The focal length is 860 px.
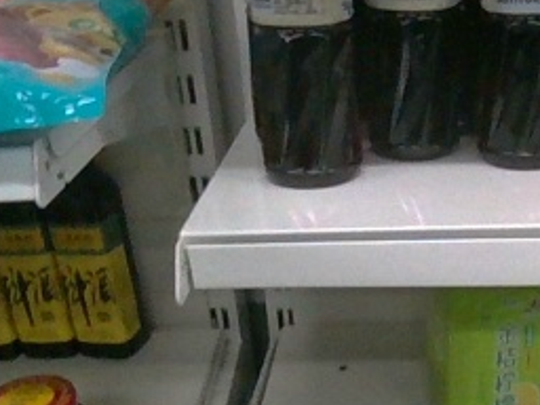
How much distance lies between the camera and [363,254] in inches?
19.22

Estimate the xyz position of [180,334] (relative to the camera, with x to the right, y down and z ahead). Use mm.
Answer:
(-94, 140, 922)

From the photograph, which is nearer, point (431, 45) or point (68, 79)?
point (68, 79)

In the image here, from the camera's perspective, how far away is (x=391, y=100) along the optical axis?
0.582 metres

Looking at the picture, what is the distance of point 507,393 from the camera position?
0.663 meters

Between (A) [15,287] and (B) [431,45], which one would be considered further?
(A) [15,287]

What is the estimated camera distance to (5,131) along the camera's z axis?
0.475 metres

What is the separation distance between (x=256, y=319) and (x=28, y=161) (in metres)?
0.493

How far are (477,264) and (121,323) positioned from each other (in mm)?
479

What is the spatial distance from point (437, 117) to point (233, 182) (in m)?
0.144

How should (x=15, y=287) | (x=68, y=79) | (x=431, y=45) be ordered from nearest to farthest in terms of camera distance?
(x=68, y=79) < (x=431, y=45) < (x=15, y=287)

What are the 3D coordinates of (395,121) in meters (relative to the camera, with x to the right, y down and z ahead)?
(0.085, -0.055, 0.585)

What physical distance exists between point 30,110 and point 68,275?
414 mm

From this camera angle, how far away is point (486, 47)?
0.552 metres

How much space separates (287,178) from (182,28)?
307mm

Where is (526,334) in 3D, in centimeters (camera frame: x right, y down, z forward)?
(20.0, 10.2, 64.4)

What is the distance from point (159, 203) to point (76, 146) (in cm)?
35.1

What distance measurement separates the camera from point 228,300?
926 millimetres

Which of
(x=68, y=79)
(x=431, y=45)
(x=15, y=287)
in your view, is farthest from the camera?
(x=15, y=287)

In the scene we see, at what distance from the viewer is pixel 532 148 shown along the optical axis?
55.2 centimetres

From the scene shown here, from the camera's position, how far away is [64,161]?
0.519 metres

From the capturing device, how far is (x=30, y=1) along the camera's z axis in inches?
24.77
